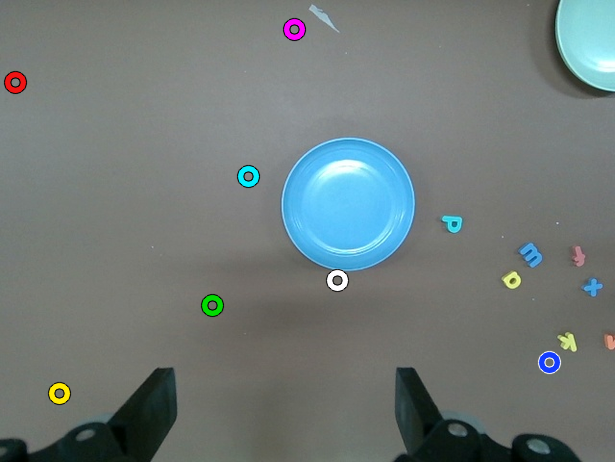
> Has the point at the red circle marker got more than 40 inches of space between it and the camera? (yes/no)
No.
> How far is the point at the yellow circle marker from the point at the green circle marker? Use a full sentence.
The point at the yellow circle marker and the point at the green circle marker sit about 12.1 inches from each other.
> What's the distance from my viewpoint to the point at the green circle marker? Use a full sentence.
The scene depth at the point at the green circle marker is 23.6 inches.
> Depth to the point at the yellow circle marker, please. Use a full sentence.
The camera is separated from the point at the yellow circle marker by 24.5 inches.
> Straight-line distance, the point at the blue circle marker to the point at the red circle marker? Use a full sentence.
The vector from the point at the blue circle marker to the point at the red circle marker has a length of 37.1 inches.
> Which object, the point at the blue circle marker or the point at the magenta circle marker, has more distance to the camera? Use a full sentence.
Of the pair the point at the blue circle marker and the point at the magenta circle marker, the one farther out is the point at the blue circle marker.
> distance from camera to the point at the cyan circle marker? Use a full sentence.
The distance between the camera and the point at the cyan circle marker comes out to 22.3 inches.
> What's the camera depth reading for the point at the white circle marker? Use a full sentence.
The point at the white circle marker is at a depth of 23.4 inches.
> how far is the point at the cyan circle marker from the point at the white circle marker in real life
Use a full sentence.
The distance of the point at the white circle marker from the point at the cyan circle marker is about 8.4 inches.
